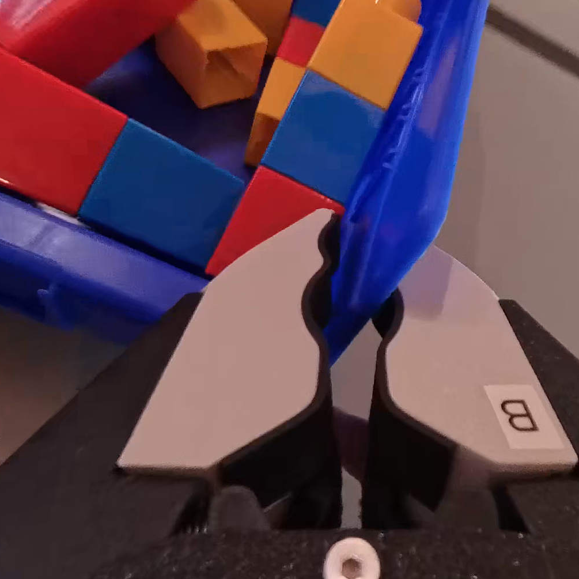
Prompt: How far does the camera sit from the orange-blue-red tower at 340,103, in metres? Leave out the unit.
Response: 0.152

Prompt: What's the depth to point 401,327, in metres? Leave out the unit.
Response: 0.087

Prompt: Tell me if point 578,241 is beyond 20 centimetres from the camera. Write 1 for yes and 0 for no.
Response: 1

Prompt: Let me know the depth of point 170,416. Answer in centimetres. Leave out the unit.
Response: 7.6

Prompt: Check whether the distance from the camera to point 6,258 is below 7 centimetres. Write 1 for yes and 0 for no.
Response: 0

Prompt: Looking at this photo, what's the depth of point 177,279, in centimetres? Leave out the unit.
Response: 12.1

